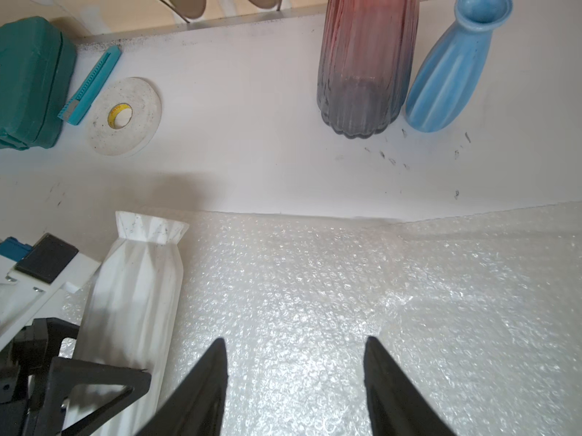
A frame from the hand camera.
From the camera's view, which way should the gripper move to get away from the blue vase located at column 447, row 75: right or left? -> left
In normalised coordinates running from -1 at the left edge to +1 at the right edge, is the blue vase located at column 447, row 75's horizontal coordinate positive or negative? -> positive
